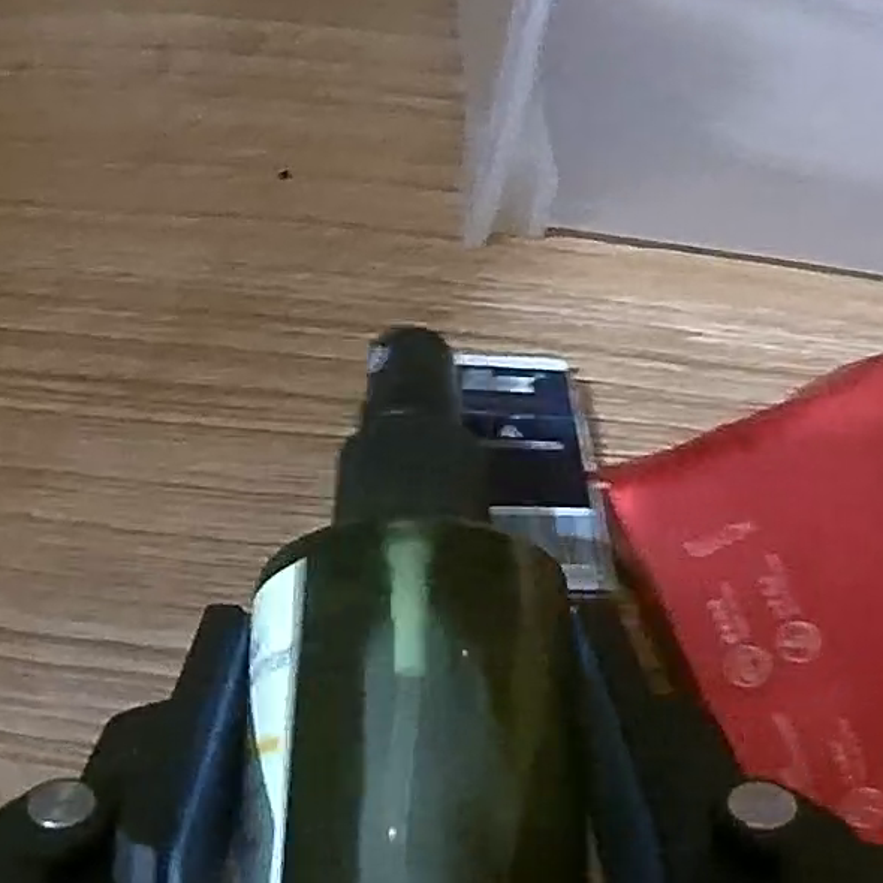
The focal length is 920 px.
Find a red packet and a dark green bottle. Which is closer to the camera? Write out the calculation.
Red packet: at (817, 555), depth ≈ 11.5 cm
Dark green bottle: at (410, 826), depth ≈ 8.0 cm
Comparison: 8.0 < 11.5
Answer: dark green bottle
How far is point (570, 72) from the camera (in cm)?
16.3
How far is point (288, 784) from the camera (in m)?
0.086
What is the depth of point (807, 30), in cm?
14.6
